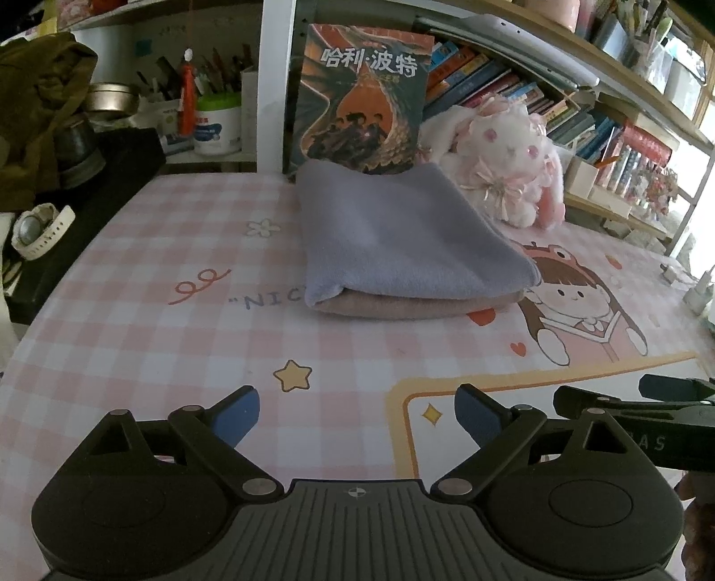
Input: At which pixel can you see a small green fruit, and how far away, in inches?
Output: This photo doesn't show any small green fruit.
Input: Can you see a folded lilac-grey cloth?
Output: yes
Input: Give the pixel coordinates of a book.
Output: column 364, row 98
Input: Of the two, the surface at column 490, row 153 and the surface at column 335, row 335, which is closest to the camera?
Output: the surface at column 335, row 335
